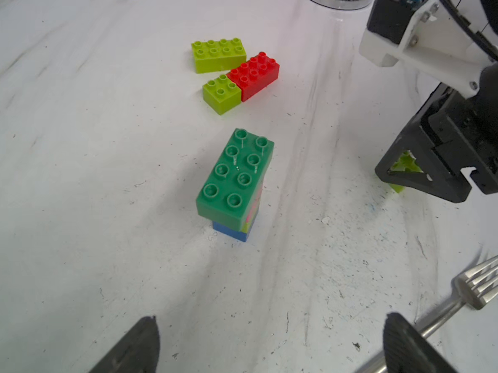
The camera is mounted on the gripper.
whats the distance to the spoon at (x=472, y=290) from the gripper fingers
(Unit: inches) Format: JSON -> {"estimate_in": 9.2}
